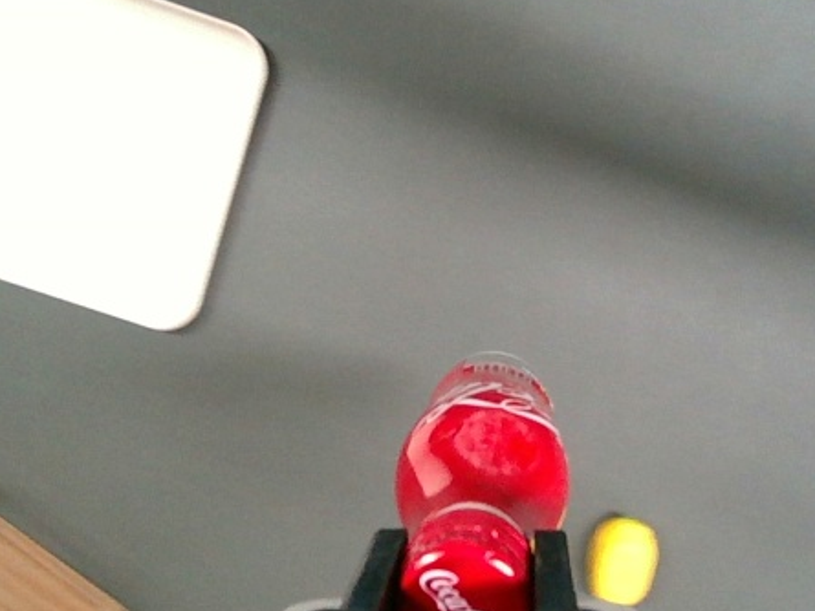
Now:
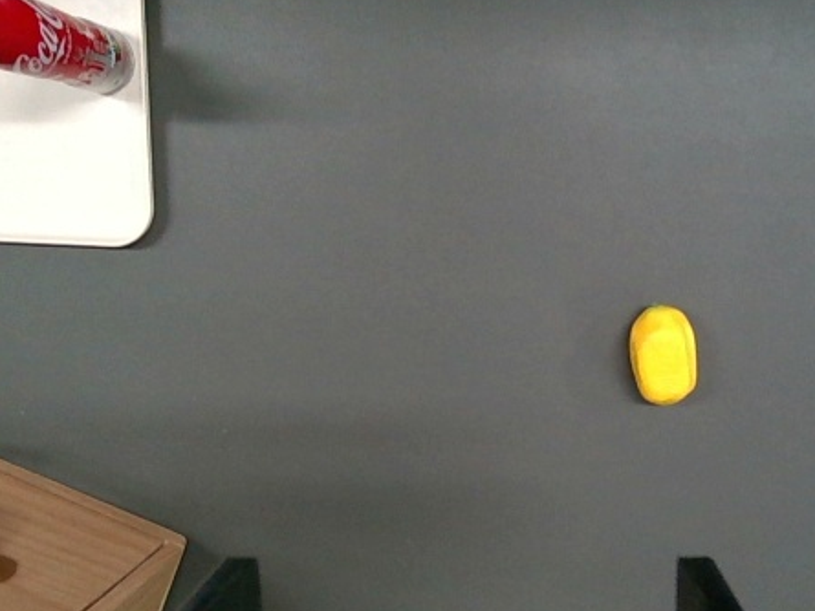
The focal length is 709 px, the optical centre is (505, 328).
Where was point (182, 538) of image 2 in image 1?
[122, 610]
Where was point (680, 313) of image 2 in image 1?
[650, 532]
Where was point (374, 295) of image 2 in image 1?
[379, 436]
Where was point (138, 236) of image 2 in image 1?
[177, 327]
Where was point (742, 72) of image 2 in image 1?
[751, 339]
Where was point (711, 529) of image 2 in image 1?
out of view
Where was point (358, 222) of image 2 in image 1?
[384, 368]
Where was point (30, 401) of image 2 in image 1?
[11, 442]
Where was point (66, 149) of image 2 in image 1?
[131, 224]
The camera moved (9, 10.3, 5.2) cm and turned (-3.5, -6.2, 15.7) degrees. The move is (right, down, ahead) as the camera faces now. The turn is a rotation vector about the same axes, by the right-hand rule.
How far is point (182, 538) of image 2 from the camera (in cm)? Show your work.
Same point in image 1: (122, 610)
Lens distortion: small
With the camera's turn undone = (122, 610) rotated by (3.5, 6.2, -15.7) degrees = (300, 626)
Disparity in x = 300 - 182 = 118 px
Pixels from centre = 300 - 505 = -205 px
Depth = (focal length * move right - pixels from centre * move ahead) / disparity = (709 * 9 - (-205) * 5.2) / 118 = (6381 - (-1066)) / 118 = 7447 / 118 = 63.1 cm
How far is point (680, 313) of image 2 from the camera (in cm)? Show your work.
Same point in image 1: (650, 532)
Lens distortion: small
With the camera's turn undone = (650, 532) rotated by (3.5, 6.2, -15.7) degrees = (774, 434)
Disparity in y = 434 - 313 = 121 px
Pixels from centre = 434 - 328 = 106 px
Depth = (focal length * move down - pixels from centre * move ahead) / disparity = (709 * 10.3 - 106 * 5.2) / 121 = (7302.7 - 551.2) / 121 = 6751.5 / 121 = 55.8 cm
